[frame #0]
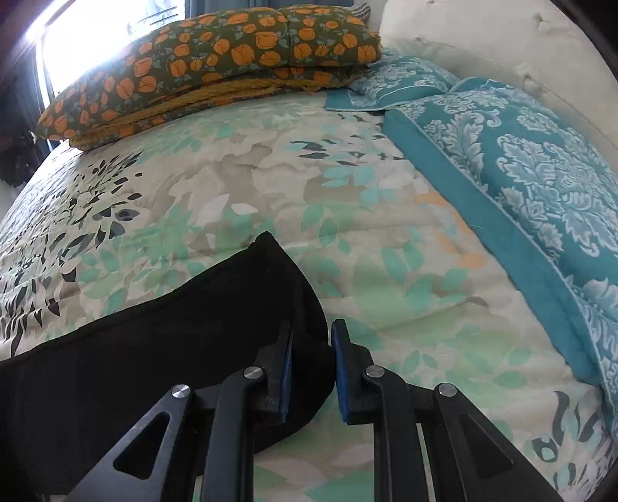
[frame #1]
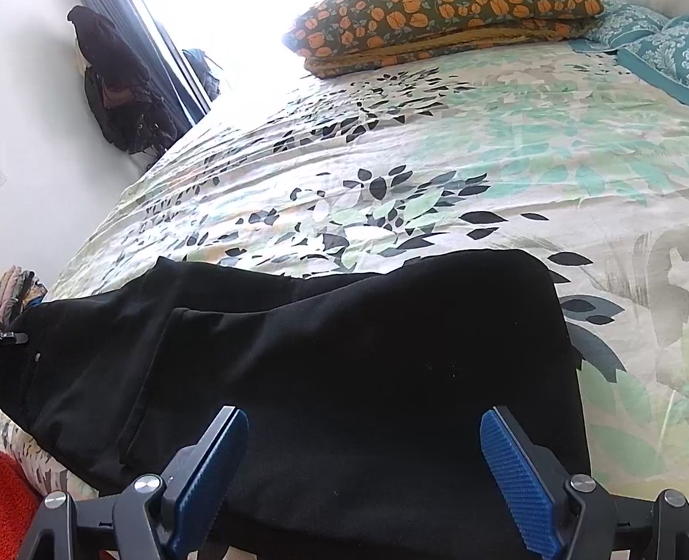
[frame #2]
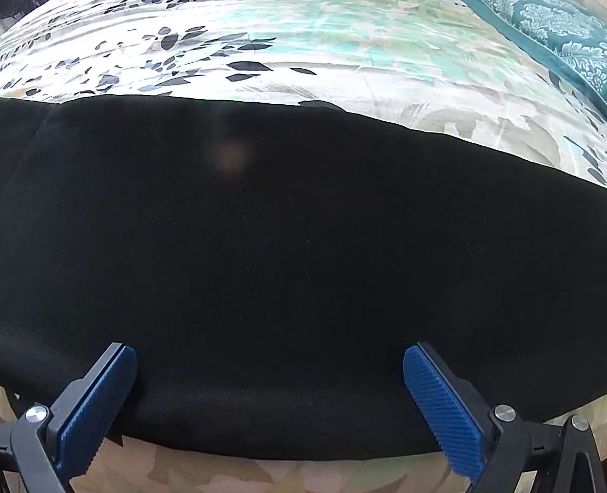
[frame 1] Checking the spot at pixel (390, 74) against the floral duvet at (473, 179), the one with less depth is the floral duvet at (473, 179).
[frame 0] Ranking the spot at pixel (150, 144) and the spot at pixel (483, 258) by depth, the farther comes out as the spot at pixel (150, 144).
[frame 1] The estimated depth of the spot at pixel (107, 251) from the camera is 65.0 cm.
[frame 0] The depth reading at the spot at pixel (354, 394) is 6.9 cm.
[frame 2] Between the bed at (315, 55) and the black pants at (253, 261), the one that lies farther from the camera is the bed.
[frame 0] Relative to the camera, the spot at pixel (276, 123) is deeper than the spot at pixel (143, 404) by 24.5 cm.
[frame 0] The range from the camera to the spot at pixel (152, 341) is 12.8 cm.
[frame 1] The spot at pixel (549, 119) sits 39.5 cm from the camera.
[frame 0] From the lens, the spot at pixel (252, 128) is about 34.2 cm away.
